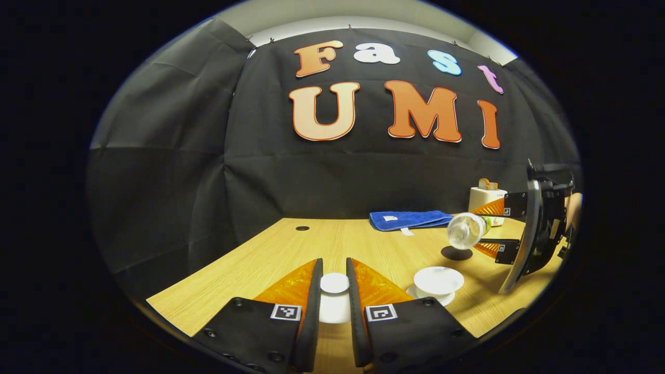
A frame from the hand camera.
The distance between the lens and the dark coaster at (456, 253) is 13.4 in.
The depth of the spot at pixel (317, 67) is 23.7 in.
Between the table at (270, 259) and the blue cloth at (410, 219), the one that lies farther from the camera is the blue cloth.
